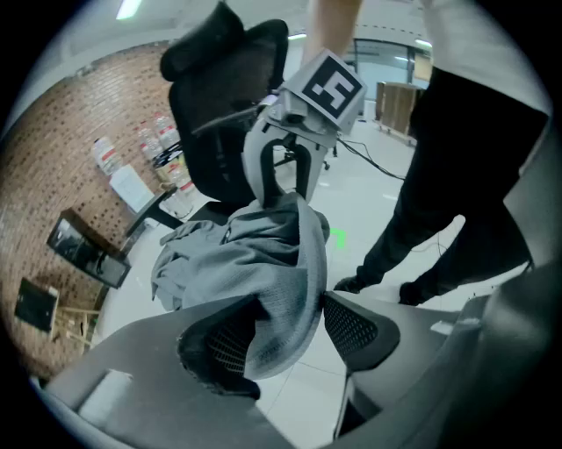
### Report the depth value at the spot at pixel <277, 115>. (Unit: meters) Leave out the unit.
0.112

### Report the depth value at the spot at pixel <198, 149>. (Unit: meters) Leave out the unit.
0.444

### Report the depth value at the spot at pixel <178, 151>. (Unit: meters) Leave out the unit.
1.351

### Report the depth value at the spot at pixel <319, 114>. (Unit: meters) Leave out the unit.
0.112

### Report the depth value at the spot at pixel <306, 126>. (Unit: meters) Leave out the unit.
0.118

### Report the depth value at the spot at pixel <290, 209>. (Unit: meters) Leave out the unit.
0.170

